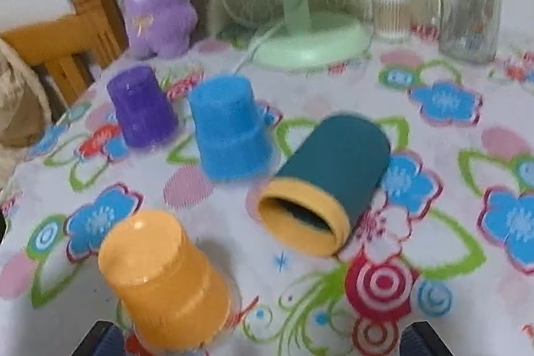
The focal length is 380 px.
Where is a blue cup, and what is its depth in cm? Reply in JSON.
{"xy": [228, 121], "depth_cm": 28.8}
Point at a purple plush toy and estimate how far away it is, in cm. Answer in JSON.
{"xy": [160, 16], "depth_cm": 50.4}
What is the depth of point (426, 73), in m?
0.40
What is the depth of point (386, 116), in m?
0.36
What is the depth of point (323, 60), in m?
0.44
